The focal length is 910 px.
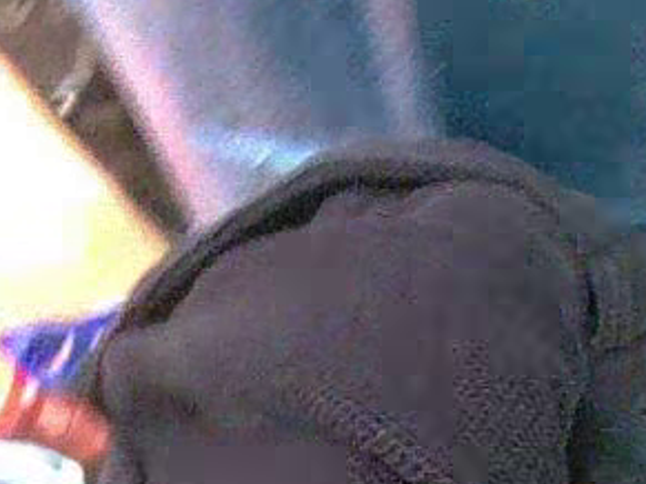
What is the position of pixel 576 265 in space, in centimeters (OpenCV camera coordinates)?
(2.6, 0.2, 9.1)

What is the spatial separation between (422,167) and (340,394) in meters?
0.05

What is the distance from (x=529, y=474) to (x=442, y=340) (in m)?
0.01

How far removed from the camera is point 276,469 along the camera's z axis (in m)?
0.06

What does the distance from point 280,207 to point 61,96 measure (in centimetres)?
42.7

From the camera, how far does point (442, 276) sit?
0.244 feet

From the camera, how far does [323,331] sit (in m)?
0.07

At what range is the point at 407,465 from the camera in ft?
0.19

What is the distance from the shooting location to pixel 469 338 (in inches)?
2.65

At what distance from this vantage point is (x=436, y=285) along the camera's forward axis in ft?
0.24

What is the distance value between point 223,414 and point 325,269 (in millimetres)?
16

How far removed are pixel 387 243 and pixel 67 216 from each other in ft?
1.98

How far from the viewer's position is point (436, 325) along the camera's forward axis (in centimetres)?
6.8

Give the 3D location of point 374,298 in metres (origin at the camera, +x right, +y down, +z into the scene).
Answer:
(0.004, 0.005, 0.072)

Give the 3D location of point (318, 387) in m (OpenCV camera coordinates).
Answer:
(0.000, 0.010, 0.064)

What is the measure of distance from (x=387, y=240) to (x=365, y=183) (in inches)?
1.13

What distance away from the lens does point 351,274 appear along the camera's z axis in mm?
77

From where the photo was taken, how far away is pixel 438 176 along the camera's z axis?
4.22 inches
